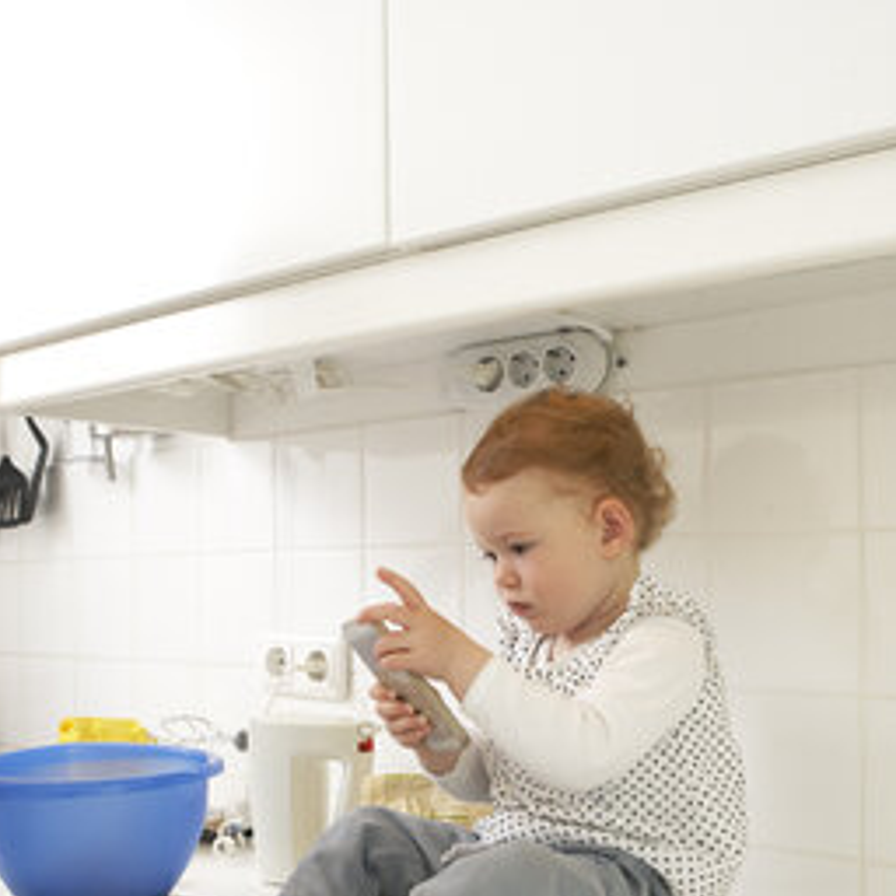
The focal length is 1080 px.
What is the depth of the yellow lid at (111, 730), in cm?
132.6
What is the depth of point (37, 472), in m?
1.75
